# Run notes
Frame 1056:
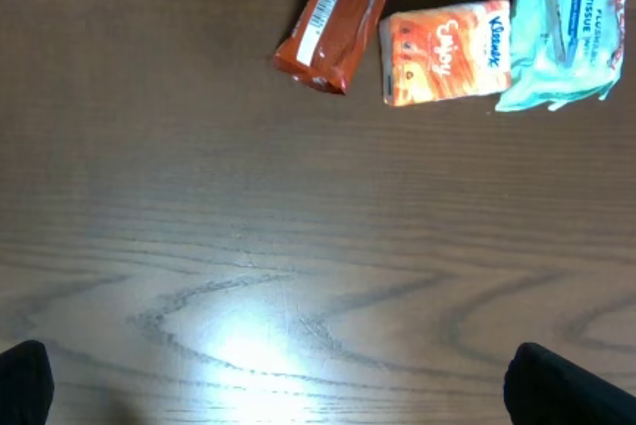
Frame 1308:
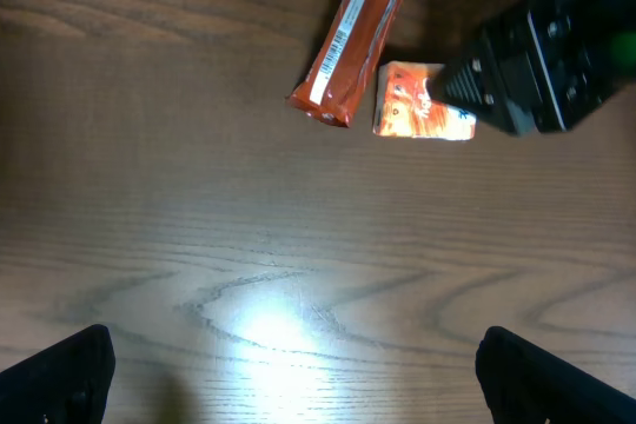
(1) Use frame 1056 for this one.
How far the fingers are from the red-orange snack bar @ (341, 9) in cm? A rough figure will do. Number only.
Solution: 23
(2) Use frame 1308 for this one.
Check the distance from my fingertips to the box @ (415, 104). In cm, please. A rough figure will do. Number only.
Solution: 23
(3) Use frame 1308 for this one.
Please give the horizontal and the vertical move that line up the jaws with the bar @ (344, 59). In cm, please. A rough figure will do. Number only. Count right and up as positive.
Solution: +4, +5
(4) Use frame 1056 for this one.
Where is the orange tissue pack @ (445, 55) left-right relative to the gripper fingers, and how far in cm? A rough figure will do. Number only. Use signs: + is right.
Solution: +10
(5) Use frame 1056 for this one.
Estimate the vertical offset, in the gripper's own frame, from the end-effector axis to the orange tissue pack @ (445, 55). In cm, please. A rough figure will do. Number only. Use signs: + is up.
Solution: +3
